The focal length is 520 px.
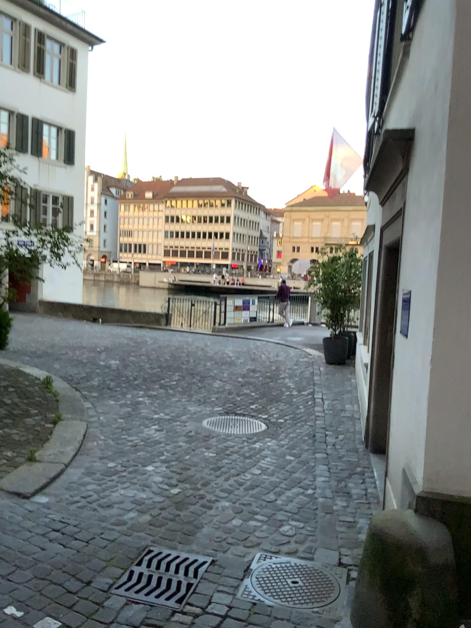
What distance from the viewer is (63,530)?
3037 millimetres

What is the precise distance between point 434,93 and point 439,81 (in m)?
0.07

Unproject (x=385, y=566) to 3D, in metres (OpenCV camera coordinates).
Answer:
(0.65, 1.12, 2.25)

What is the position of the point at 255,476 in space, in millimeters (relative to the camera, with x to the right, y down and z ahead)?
(165, 1357, 4191)

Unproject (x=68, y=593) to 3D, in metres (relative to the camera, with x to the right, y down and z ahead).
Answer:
(-0.78, 1.34, 2.45)

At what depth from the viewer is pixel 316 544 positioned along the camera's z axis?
124 inches

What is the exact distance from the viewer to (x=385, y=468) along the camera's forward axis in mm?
3584

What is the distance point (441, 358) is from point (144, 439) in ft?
10.5

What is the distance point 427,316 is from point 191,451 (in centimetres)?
280

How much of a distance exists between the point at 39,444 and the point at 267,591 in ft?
8.19

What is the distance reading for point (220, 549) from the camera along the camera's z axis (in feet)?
9.98

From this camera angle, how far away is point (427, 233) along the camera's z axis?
99.4 inches

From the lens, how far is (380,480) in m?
4.18

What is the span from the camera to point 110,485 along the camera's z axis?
3740mm

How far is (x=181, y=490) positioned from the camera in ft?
12.4

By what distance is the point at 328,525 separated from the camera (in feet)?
11.3

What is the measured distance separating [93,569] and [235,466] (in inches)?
72.2
